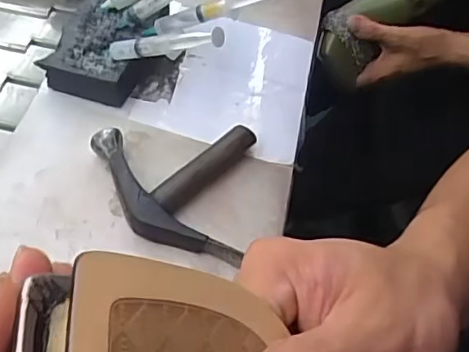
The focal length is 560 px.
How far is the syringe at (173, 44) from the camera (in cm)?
47.3
